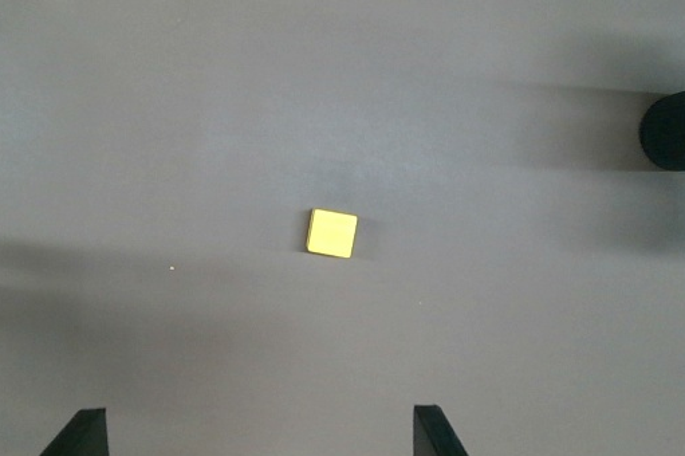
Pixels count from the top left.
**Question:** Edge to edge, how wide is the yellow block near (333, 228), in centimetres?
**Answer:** 5.0 cm wide.

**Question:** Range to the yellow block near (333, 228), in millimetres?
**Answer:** Around 593 mm.

